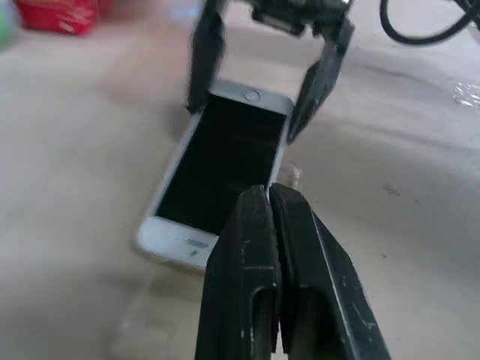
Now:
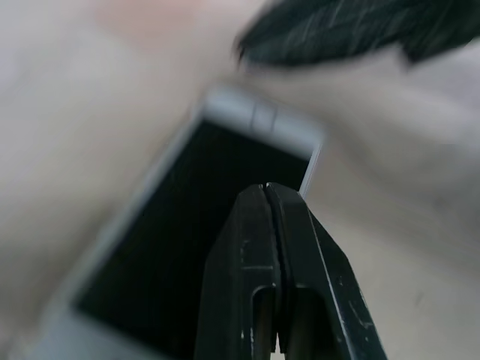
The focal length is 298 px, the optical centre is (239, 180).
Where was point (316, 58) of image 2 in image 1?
moved
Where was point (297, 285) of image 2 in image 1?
on the gripper
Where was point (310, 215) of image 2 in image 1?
on the gripper
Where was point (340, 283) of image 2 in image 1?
on the gripper
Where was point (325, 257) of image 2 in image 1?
on the gripper
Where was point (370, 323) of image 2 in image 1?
on the gripper
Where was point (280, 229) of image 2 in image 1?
on the gripper
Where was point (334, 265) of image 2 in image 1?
on the gripper
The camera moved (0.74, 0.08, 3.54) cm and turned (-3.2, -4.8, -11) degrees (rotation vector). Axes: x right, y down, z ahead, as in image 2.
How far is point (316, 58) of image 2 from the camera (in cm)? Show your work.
In image 1: it moved, so can't triangulate
Depth ~ 10.3 cm
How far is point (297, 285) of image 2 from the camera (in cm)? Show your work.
In image 1: it moves with the camera, so can't triangulate
Depth ~ 5.6 cm
